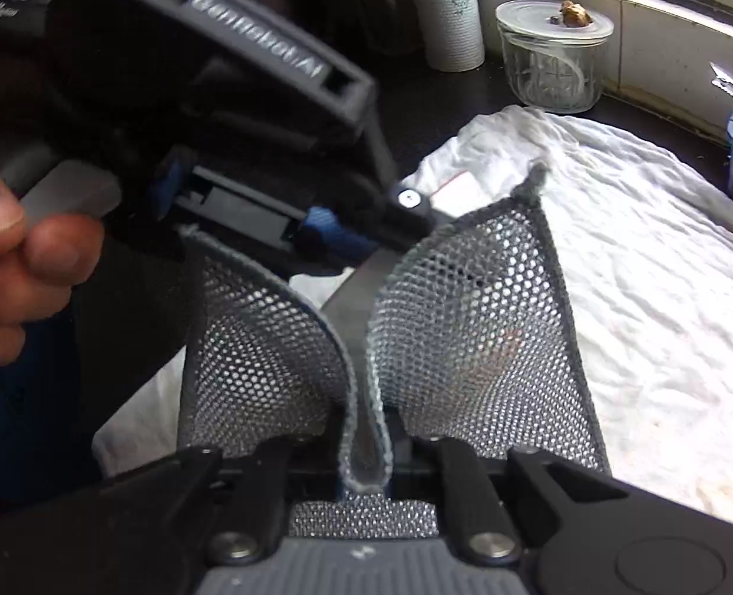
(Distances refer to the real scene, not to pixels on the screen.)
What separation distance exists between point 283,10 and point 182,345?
0.381m

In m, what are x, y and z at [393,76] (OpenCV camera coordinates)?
(0.031, -0.248, 0.451)

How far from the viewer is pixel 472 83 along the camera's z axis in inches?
16.00

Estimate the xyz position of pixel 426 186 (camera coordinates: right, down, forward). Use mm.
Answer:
(43, -79, 305)

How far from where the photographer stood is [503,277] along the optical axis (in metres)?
0.107

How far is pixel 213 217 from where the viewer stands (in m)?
0.141

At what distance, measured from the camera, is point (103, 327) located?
301 millimetres

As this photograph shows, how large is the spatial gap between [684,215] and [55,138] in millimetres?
335

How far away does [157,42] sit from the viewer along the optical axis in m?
0.074

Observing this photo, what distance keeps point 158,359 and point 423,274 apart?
0.744 feet

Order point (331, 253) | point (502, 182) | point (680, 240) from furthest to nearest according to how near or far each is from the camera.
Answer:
point (502, 182) → point (680, 240) → point (331, 253)

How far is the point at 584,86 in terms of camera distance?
0.308 metres

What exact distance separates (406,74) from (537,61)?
0.589ft

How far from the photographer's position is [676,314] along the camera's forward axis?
19.7 centimetres

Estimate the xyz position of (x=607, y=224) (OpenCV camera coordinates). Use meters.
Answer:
(0.153, -0.048, 0.249)

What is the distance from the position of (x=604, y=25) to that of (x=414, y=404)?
35.4 cm

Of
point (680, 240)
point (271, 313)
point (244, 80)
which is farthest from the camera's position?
point (680, 240)

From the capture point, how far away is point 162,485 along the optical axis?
0.067 m

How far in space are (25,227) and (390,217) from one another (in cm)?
9.9

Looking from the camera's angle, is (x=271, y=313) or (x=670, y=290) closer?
(x=271, y=313)

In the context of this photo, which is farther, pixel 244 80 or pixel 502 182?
pixel 502 182

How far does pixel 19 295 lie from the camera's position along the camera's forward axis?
0.090 m
